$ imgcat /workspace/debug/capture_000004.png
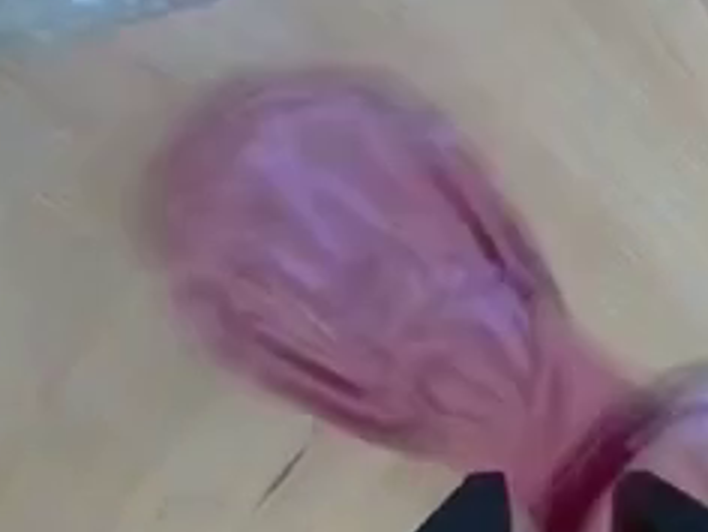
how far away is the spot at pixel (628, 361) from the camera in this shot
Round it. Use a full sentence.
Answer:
The spot at pixel (628, 361) lies at roughly 28cm from the camera.
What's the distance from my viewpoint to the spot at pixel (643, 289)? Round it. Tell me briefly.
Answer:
The depth at the spot at pixel (643, 289) is 28cm.
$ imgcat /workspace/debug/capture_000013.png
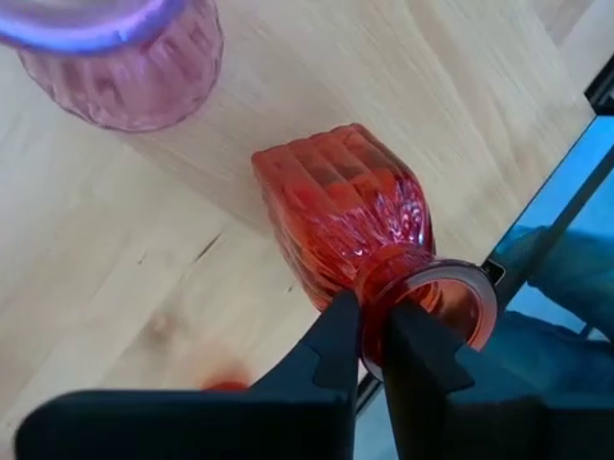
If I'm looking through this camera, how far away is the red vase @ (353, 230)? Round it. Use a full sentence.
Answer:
The camera sees the red vase @ (353, 230) at a depth of 12cm.
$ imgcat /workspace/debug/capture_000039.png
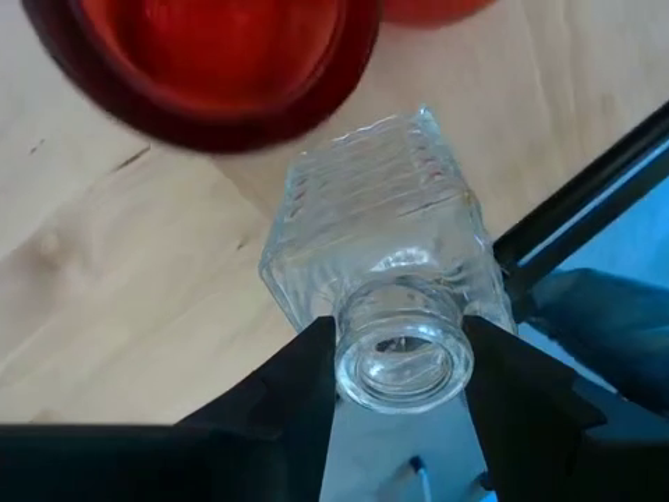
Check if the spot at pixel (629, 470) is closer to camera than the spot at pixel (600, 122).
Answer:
yep
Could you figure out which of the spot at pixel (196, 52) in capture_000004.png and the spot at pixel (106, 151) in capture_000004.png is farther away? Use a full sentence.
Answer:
Measured from the camera, the farther of the spot at pixel (196, 52) in capture_000004.png and the spot at pixel (106, 151) in capture_000004.png is the spot at pixel (106, 151) in capture_000004.png.
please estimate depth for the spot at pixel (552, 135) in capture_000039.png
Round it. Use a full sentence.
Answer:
The z-distance from the camera to the spot at pixel (552, 135) in capture_000039.png is 18cm.
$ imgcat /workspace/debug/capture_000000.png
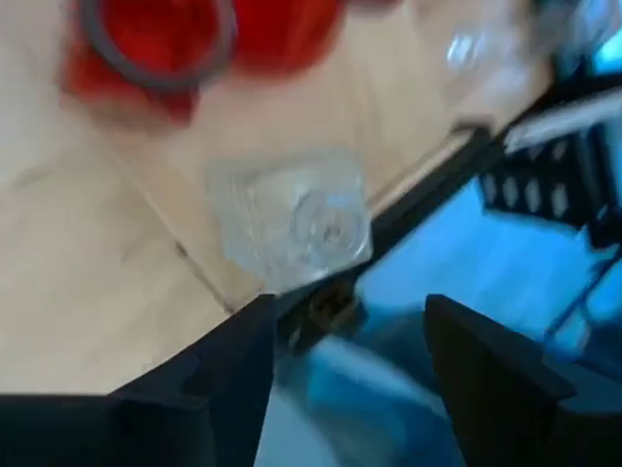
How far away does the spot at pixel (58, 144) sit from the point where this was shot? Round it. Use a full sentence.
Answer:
In camera coordinates, the spot at pixel (58, 144) has a depth of 31cm.
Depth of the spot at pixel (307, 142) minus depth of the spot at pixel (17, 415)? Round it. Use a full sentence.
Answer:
The distance from the camera to the spot at pixel (307, 142) exceeds that to the spot at pixel (17, 415) by 21cm.
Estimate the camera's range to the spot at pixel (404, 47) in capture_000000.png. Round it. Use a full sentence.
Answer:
Looking through the camera, the spot at pixel (404, 47) in capture_000000.png is about 26cm away.
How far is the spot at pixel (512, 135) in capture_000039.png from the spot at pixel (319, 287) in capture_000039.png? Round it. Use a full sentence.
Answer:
Measured in 3D, the distance from the spot at pixel (512, 135) in capture_000039.png to the spot at pixel (319, 287) in capture_000039.png is 11cm.
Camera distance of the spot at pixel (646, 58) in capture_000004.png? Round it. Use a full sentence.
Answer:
Along the camera's viewing axis, the spot at pixel (646, 58) in capture_000004.png is 26cm out.
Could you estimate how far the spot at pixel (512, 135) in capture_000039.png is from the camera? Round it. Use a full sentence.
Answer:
The estimated depth of the spot at pixel (512, 135) in capture_000039.png from the camera is 18cm.
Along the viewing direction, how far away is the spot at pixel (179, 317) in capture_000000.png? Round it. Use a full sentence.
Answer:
The spot at pixel (179, 317) in capture_000000.png appears at a camera distance of 38cm.
